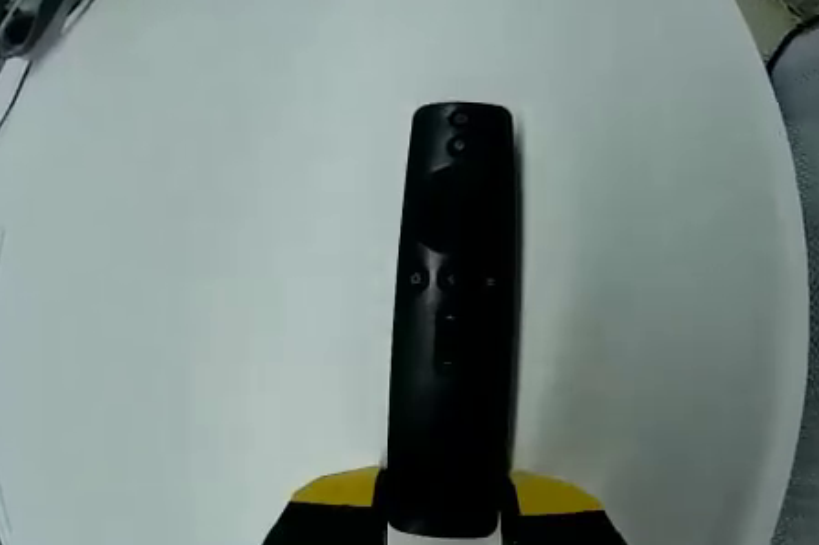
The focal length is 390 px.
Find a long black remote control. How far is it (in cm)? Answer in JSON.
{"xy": [456, 311], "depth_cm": 10.8}
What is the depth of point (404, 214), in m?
0.117
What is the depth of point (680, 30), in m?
0.151
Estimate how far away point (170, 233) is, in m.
0.142
